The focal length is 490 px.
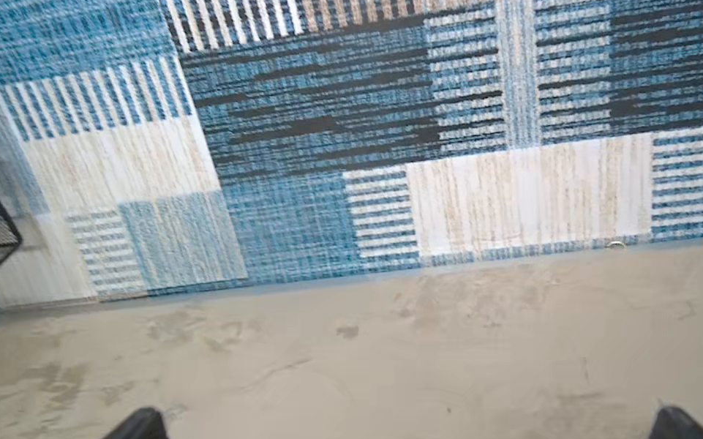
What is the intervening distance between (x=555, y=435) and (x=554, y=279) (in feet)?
0.542

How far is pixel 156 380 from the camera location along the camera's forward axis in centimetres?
50.4

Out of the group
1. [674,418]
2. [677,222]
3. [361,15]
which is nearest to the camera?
[674,418]

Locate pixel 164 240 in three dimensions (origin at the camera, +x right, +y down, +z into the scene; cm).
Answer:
(-21.7, 2.0, 62.3)

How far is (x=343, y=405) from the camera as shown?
42.4cm

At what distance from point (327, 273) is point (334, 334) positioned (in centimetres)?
12.2

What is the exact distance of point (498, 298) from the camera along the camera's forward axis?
47.9 centimetres

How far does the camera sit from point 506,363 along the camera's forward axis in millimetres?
416

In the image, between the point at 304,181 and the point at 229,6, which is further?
the point at 304,181

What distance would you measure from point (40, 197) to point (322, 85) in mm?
365

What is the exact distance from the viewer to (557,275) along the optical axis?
1.590 ft

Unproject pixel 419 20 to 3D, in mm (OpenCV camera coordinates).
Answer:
(66, -178, 452)

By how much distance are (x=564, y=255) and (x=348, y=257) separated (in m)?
0.244

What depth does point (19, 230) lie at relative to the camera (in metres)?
0.649

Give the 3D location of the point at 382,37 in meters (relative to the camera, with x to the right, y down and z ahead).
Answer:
(0.032, -0.166, 0.466)

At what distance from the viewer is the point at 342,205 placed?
564 mm

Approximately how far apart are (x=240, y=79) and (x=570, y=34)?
0.331m

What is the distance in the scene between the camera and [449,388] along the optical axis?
411 mm

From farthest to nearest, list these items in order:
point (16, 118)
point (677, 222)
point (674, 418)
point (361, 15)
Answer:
point (16, 118) > point (677, 222) > point (361, 15) > point (674, 418)

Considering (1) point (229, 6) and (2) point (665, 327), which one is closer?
(2) point (665, 327)

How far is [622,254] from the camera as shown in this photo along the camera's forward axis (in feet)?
1.590

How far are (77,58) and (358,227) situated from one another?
335 mm
